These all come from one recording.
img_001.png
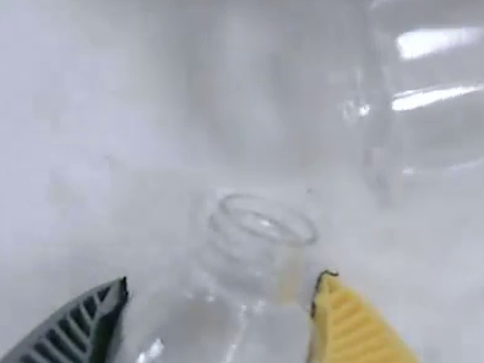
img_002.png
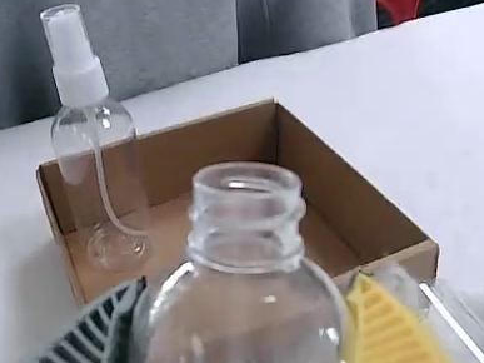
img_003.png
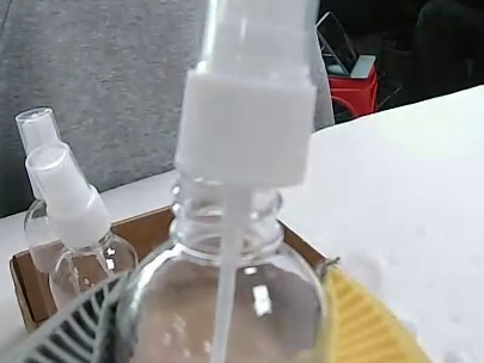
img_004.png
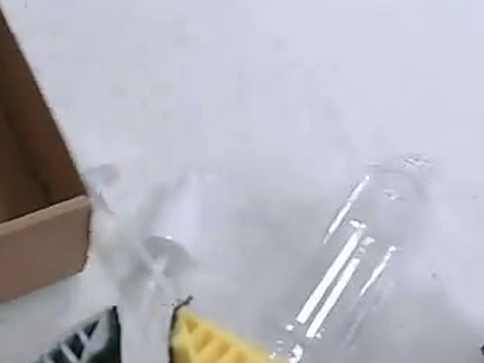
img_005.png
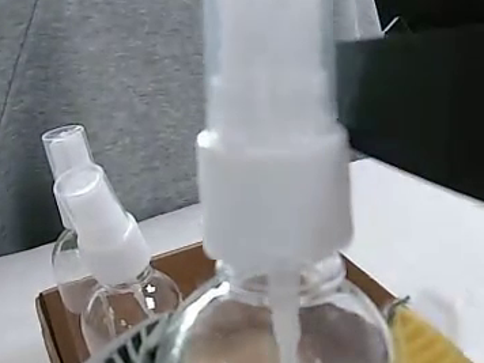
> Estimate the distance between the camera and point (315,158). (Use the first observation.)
0.129 meters
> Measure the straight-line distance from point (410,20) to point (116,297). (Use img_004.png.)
0.229 meters
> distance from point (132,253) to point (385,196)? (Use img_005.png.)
0.302 meters
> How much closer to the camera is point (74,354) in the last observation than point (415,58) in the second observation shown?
0.242 meters
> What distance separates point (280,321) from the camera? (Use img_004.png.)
0.279 meters
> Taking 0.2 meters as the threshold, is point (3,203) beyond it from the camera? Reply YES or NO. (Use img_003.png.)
YES
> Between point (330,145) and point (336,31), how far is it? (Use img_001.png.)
0.025 meters
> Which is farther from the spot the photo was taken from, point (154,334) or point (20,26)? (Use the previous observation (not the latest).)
Point (20,26)
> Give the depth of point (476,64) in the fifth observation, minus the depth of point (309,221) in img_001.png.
-0.063 meters
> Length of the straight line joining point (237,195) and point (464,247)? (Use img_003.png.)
0.328 meters
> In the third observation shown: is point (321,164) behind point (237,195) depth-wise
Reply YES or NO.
YES
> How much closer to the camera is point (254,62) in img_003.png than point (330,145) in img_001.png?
0.045 meters
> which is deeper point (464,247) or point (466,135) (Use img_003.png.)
Point (466,135)
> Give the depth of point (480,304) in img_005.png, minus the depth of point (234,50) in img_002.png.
-0.206 meters
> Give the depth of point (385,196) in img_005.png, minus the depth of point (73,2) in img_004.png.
0.139 meters
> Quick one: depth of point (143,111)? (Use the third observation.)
0.495 meters
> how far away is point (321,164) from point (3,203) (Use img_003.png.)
0.300 meters
